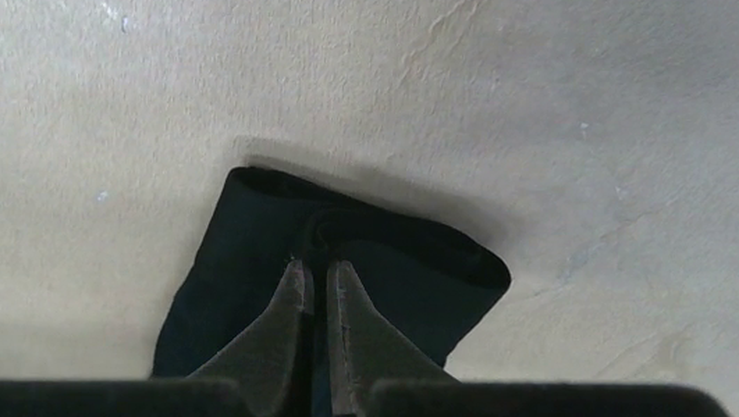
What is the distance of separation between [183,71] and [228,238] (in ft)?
0.175

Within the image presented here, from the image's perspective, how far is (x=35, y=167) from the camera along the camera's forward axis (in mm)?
170

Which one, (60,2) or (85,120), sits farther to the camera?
(85,120)

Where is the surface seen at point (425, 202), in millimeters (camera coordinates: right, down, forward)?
(16, -2, 181)

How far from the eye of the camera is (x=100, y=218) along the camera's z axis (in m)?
0.184

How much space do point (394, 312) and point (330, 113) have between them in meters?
0.074

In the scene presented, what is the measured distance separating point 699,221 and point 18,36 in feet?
0.646

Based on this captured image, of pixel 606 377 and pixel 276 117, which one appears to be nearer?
pixel 276 117

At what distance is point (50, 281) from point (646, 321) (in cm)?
20.9

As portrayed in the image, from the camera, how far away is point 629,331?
0.221 metres

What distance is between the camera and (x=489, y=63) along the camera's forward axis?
0.153m

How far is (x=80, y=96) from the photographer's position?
6.13 inches

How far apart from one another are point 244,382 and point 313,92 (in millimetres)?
96

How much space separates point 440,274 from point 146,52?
107 mm

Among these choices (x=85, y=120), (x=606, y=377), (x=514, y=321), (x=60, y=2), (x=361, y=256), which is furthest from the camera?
(x=606, y=377)

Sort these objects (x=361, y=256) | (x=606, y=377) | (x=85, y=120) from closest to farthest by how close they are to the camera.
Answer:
(x=85, y=120) → (x=361, y=256) → (x=606, y=377)

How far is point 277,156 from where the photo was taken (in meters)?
0.169

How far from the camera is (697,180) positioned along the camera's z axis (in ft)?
0.583

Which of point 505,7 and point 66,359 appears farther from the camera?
point 66,359

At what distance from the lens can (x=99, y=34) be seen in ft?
0.474

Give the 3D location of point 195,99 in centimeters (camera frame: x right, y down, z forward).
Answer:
(-4.6, -2.9, 15.7)

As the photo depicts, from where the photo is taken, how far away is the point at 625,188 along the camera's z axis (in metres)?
0.179

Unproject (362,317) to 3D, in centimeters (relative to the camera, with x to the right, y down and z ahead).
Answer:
(-0.1, 1.9, 10.4)
